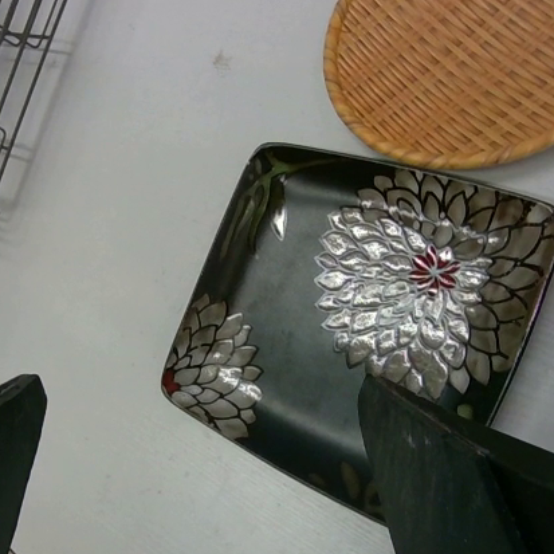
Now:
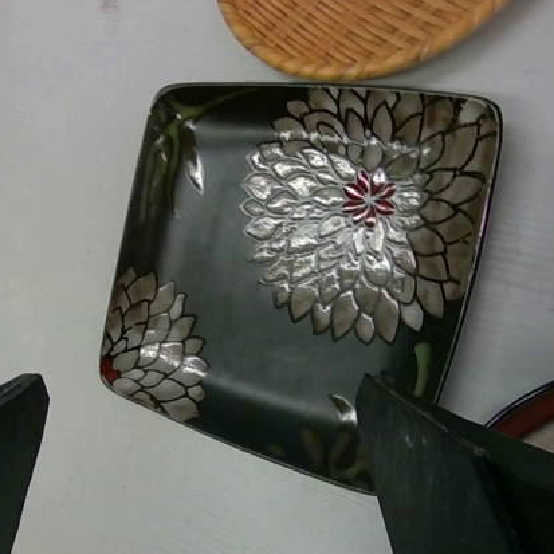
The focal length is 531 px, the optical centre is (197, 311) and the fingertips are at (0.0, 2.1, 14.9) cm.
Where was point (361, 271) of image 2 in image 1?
[418, 333]
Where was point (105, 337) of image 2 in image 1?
[172, 351]
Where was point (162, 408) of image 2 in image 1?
[215, 424]
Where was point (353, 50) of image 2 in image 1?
[440, 143]
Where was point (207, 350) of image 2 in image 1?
[263, 379]
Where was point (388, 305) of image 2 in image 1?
[438, 366]
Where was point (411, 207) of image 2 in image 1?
[471, 285]
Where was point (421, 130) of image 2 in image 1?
[491, 221]
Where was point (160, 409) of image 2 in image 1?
[213, 425]
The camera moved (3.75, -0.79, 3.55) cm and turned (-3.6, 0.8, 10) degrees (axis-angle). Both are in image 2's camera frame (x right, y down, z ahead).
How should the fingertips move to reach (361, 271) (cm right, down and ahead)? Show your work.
Match in image 1: (418, 333)
Lens distortion: small
Corrected for the turn = (418, 333) rotated by (3.6, -0.8, -10) degrees = (407, 262)
Disparity in x = 407 - 361 = 46 px
Pixels from centre = 407 - 197 = 210 px
Depth = (focal length · move right - pixels from centre · move ahead) / disparity = (531 · 3.75 - 210 · 3.55) / 46 = (1991.25 - 745.5) / 46 = 1245.75 / 46 = 27.1 cm
Right of the camera = (x - centre x) · depth / focal length = (361 - 197) · 27.1 / 531 = 8.4 cm
Down from the camera = (y - centre y) · depth / focal length = (271 - 311) · 27.1 / 531 = -2.0 cm
From the fingertips = (right, down, depth) - fingertips = (8.4, -2.0, 27.1) - (0.0, 2.1, 14.9) = (8.4, -4.1, 12.2) cm
If I closed now, would that point be between the fingertips? no
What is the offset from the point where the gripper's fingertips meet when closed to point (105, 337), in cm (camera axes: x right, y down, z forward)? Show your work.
Match in image 1: (172, 351)
Lens distortion: small
Corrected for the turn = (172, 351) rotated by (3.6, -0.8, -10) degrees = (169, 322)
Disparity in x = 169 - 105 = 64 px
Pixels from centre = 169 - 197 = -28 px
Depth = (focal length · move right - pixels from centre · move ahead) / disparity = (531 · 3.75 - (-28) · 3.55) / 64 = (1991.25 - (-99.4)) / 64 = 2090.65 / 64 = 32.7 cm
Right of the camera = (x - centre x) · depth / focal length = (105 - 197) · 32.7 / 531 = -5.7 cm
Down from the camera = (y - centre y) · depth / focal length = (337 - 311) · 32.7 / 531 = 1.6 cm
From the fingertips = (right, down, depth) - fingertips = (-5.7, 1.6, 32.7) - (0.0, 2.1, 14.9) = (-5.7, -0.5, 17.8) cm
If I closed now, would that point be between the fingertips? no
